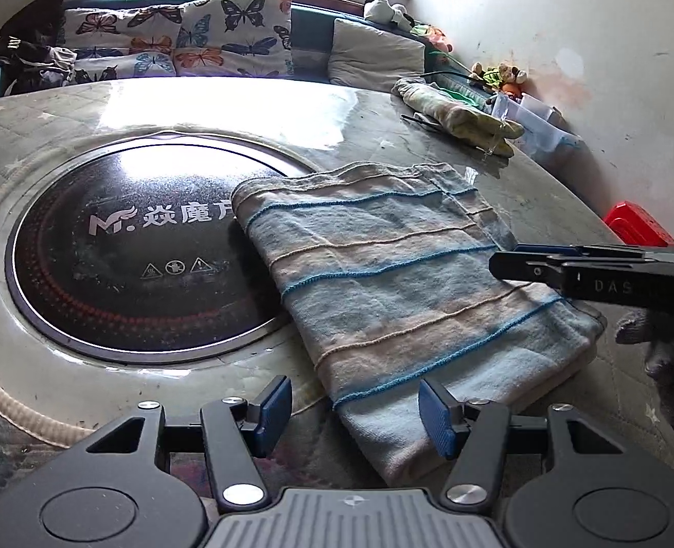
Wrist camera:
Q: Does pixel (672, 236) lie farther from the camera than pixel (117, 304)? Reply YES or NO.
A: YES.
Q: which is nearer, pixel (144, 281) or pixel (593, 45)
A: Pixel (144, 281).
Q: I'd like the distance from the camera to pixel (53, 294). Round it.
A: I'd say 17 cm.
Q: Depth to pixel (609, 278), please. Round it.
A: The camera is 15 cm from pixel (609, 278).
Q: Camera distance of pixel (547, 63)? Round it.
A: The camera is 162 cm from pixel (547, 63).
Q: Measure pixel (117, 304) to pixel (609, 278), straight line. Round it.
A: roughly 26 cm
